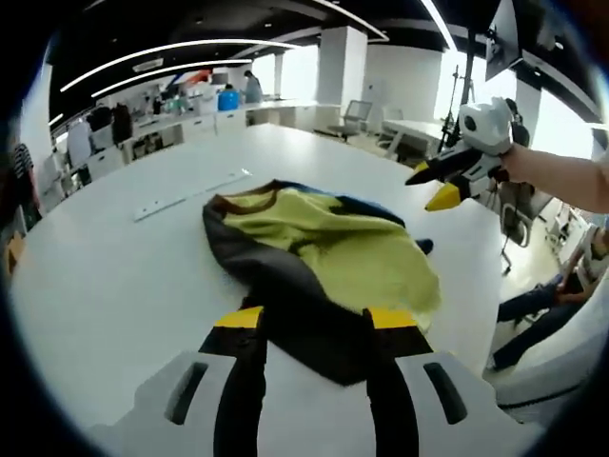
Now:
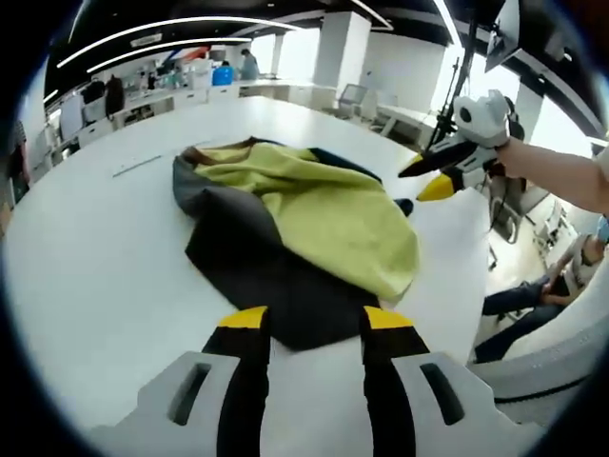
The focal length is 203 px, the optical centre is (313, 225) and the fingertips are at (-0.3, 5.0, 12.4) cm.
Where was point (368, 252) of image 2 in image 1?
[398, 296]
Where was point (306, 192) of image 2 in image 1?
[338, 242]
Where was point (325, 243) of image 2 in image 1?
[362, 292]
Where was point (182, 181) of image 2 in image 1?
[218, 237]
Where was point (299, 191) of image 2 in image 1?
[331, 241]
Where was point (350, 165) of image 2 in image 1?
[376, 211]
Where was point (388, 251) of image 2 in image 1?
[414, 293]
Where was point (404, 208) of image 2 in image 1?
[425, 248]
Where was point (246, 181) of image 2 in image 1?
[282, 235]
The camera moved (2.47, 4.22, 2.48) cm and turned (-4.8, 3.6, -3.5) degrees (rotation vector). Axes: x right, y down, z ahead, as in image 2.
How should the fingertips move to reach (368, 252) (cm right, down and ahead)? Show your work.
In image 1: (398, 296)
Lens distortion: too large to triangulate
Depth by eye ≈ 19.7 cm
Right of the camera ≈ 5.6 cm
Down from the camera ≈ 2.7 cm
From the fingertips = (right, down, depth) - fingertips = (5.6, 2.7, 19.7) - (-0.3, 5.0, 12.4) = (5.9, -2.3, 7.3) cm
Would closing now pinch that exact spot? no
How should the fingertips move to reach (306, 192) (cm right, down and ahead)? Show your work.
In image 1: (338, 242)
Lens distortion: small
Corrected for the turn = (338, 242) rotated by (4.8, -3.6, 3.5) degrees = (325, 226)
Disparity in y = 226 - 192 = 34 px
Pixels from centre = 226 - 225 = 1 px
Depth = (focal length * move down - pixels from centre * move ahead) / disparity = (203 * 4.22 - 1 * 2.48) / 34 = (856.66 - 2.48) / 34 = 854.18 / 34 = 25.1 cm
Right of the camera = (x - centre x) * depth / focal length = (306 - 313) * 25.1 / 203 = -0.9 cm
Down from the camera = (y - centre y) * depth / focal length = (192 - 225) * 25.1 / 203 = -4.1 cm
From the fingertips = (right, down, depth) - fingertips = (-0.9, -4.1, 25.1) - (-0.3, 5.0, 12.4) = (-0.6, -9.1, 12.7) cm
Would closing now pinch that exact spot? no
